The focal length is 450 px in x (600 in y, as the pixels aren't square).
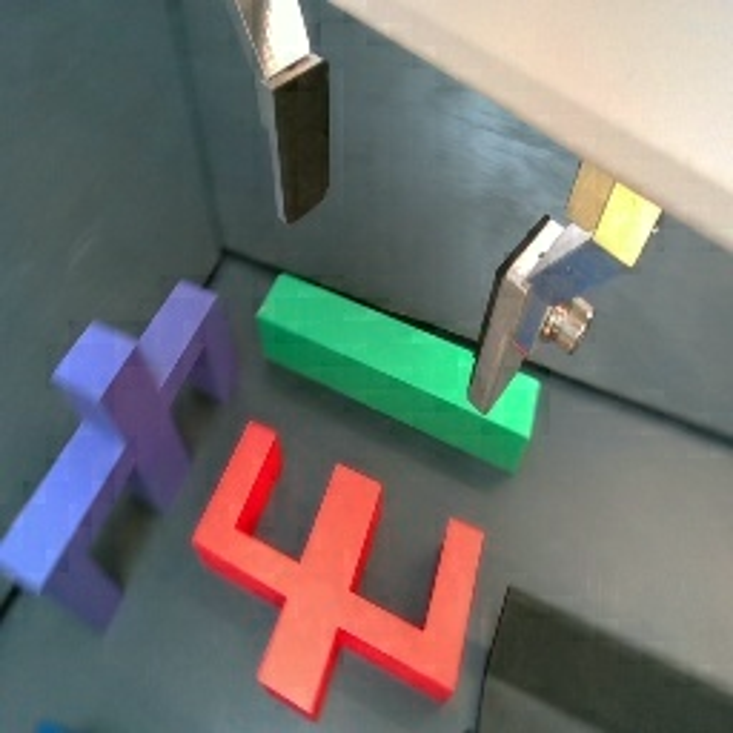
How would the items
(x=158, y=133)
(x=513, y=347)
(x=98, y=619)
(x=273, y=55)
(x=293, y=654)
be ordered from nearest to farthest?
(x=513, y=347)
(x=273, y=55)
(x=293, y=654)
(x=98, y=619)
(x=158, y=133)

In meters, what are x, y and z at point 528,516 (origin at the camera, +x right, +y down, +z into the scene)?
(0.113, 0.073, 0.296)

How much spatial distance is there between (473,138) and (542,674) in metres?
0.276

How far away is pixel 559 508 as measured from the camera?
29.9 cm

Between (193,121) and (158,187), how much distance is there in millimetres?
65

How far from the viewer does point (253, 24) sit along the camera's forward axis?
13.8cm

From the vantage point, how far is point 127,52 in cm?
36.0

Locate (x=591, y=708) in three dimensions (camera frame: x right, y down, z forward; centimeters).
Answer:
(12.2, 13.4, 23.3)

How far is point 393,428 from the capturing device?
0.328 meters

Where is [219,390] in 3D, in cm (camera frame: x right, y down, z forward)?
(-10.3, 1.2, 33.1)

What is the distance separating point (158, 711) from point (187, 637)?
0.031 metres

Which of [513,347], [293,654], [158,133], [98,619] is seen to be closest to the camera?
[513,347]

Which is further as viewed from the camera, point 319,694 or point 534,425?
point 534,425

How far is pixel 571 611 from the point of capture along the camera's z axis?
0.268 m

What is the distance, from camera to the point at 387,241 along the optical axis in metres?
0.367

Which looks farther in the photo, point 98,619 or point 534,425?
point 534,425

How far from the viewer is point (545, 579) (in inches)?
10.92

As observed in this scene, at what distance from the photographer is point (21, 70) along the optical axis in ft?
0.973

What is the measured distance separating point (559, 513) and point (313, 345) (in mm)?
188

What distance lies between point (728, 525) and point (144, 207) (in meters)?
0.456

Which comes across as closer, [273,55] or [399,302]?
[273,55]

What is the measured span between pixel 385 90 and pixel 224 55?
5.82 inches

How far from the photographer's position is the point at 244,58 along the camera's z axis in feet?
1.266
